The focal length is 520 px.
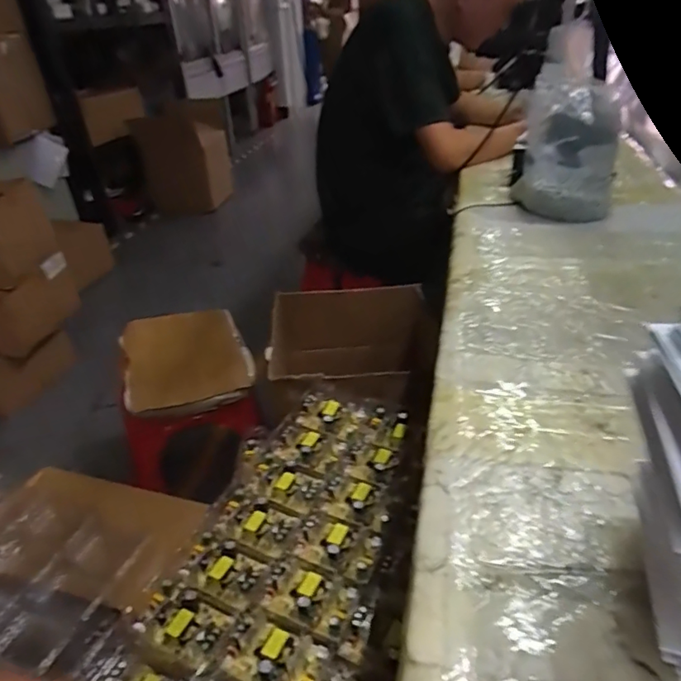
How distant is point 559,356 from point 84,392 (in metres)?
1.857

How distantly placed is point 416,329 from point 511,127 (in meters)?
0.509

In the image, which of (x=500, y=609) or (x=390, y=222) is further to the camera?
(x=390, y=222)

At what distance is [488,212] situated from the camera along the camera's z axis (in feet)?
3.036

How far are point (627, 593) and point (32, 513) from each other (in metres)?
0.906

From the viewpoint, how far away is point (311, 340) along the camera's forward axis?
52.97 inches

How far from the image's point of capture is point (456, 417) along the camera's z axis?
1.634 ft

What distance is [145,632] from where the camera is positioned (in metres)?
0.561

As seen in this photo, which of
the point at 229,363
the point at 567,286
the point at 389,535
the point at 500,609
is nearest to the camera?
the point at 500,609

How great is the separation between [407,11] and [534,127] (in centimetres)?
42.6

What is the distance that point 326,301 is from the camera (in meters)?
1.275

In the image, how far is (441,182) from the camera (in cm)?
144.1

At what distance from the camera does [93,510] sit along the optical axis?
0.911m

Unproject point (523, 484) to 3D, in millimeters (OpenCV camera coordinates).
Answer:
(153, 120, 430)

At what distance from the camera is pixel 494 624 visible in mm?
338

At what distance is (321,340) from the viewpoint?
1.342 metres

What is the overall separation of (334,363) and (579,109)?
31.83 inches

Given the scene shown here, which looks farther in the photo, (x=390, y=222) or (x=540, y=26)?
(x=540, y=26)

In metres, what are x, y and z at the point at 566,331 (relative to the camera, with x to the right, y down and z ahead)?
(0.272, -0.010, 0.621)

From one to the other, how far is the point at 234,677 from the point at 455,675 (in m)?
0.319

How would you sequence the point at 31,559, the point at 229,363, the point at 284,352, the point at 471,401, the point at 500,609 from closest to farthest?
the point at 500,609 → the point at 471,401 → the point at 31,559 → the point at 229,363 → the point at 284,352

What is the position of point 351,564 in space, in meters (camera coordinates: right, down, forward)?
(0.013, 0.266, 0.613)

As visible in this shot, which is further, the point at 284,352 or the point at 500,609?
the point at 284,352
